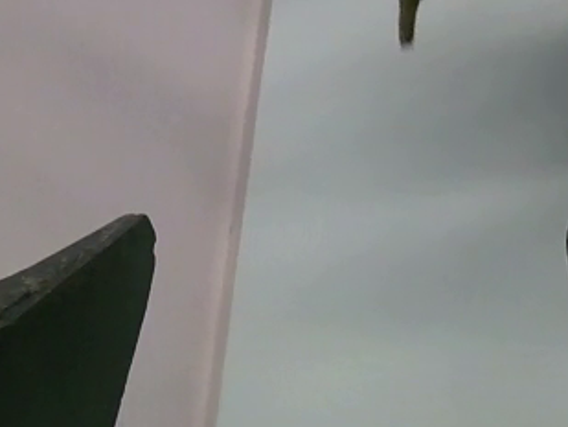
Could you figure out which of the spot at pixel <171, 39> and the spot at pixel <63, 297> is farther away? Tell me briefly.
The farther one is the spot at pixel <171, 39>.
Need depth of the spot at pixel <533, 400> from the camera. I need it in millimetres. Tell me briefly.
It's 426 millimeters away.
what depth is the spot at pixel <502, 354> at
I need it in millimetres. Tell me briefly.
449 millimeters.
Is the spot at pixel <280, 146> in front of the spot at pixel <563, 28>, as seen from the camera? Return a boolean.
false
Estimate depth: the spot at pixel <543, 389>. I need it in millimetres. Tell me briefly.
It's roughly 425 millimeters from the lens.
